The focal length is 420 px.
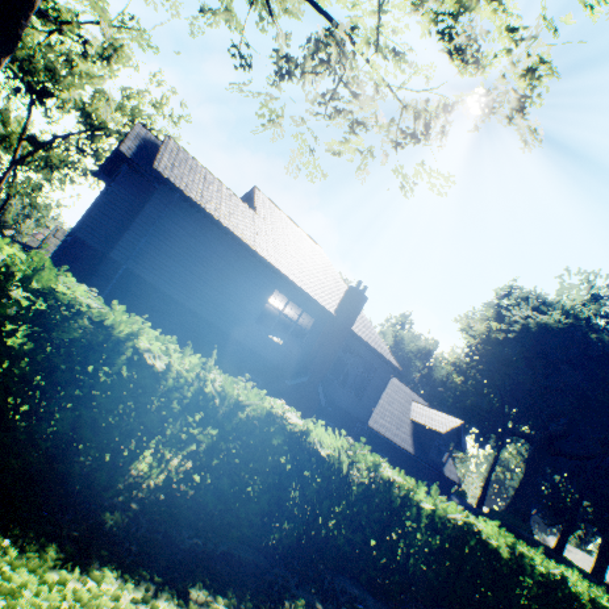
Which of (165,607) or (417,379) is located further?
(417,379)

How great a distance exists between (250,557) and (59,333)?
469 centimetres

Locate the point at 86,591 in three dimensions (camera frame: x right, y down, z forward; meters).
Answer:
(-2.04, 2.68, 3.96)

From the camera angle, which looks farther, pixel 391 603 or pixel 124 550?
pixel 391 603

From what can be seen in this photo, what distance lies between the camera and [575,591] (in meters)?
16.0

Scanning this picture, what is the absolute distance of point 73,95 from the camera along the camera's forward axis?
30.8ft

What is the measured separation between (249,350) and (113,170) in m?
9.93

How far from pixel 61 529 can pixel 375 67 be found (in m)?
7.84

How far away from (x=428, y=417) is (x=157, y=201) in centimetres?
2156

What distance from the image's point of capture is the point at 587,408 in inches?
1744

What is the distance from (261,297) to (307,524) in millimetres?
10482

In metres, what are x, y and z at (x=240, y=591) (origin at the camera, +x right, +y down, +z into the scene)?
(-0.85, 3.80, 5.60)

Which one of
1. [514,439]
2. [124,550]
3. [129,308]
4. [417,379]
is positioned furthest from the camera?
[417,379]

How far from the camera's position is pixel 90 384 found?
5.68m

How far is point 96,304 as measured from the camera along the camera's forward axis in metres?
5.65

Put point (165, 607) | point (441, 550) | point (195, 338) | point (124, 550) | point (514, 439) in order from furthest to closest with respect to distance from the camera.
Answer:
1. point (514, 439)
2. point (195, 338)
3. point (441, 550)
4. point (124, 550)
5. point (165, 607)

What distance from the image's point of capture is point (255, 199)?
21681 mm

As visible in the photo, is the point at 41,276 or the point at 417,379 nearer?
the point at 41,276

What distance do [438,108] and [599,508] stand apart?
6476cm

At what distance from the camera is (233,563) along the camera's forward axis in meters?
6.37

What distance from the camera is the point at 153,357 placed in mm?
6197

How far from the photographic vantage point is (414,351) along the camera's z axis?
73.0 m

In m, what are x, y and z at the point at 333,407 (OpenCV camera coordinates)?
(1.46, 5.16, 21.22)
